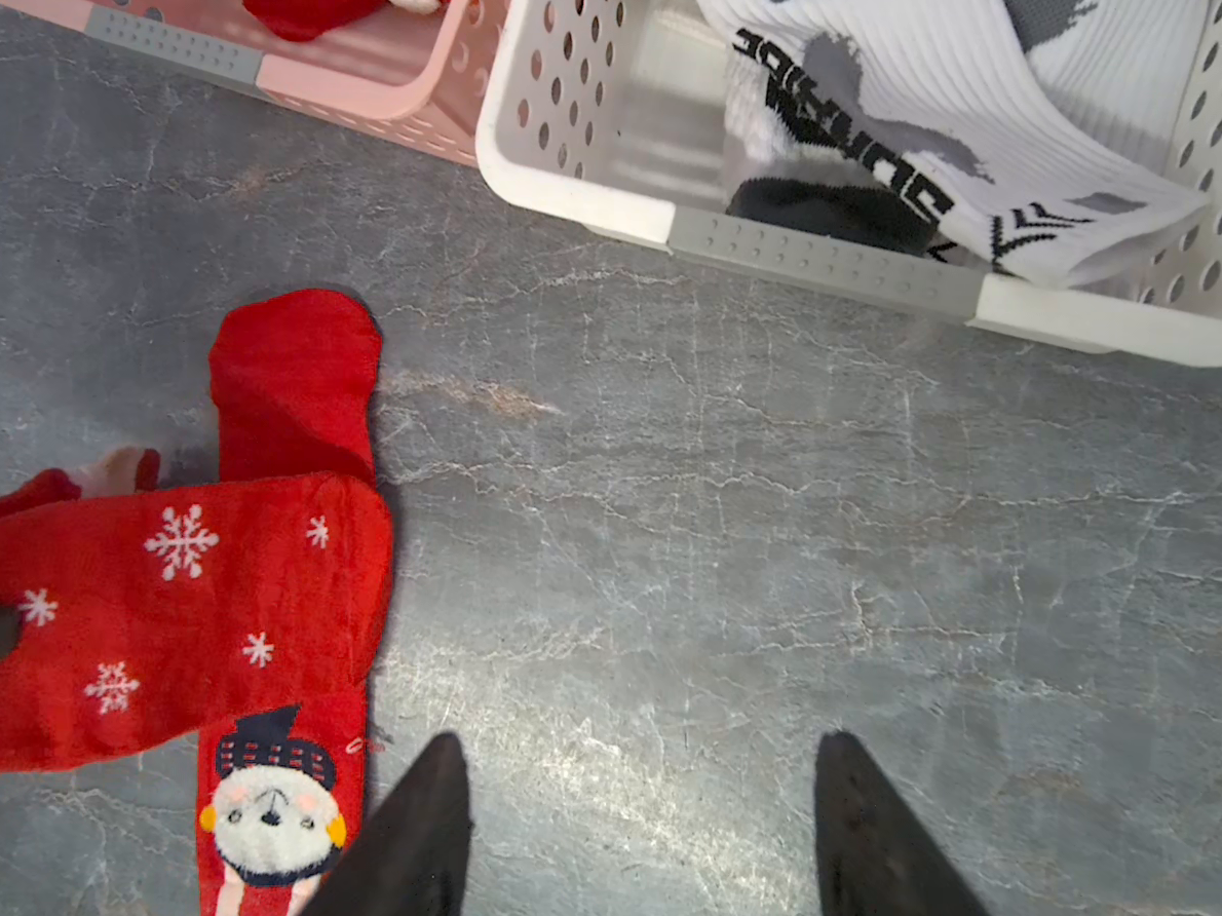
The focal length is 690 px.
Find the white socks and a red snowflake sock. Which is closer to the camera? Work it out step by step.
White socks: at (924, 0), depth: about 20.1 cm
Red snowflake sock: at (156, 619), depth: about 23.3 cm
Compare the depths: 20.1 < 23.3
Closer: white socks
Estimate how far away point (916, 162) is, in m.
0.183
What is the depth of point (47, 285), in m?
0.352
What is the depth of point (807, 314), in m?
0.261
